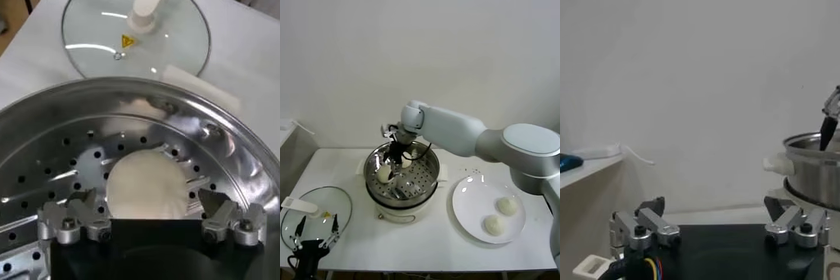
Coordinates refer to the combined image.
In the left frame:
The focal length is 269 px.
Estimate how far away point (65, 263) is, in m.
0.128
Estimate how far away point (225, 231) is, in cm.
14.8
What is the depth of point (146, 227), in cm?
15.5
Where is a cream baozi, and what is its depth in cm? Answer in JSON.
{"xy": [147, 183], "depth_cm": 22.3}
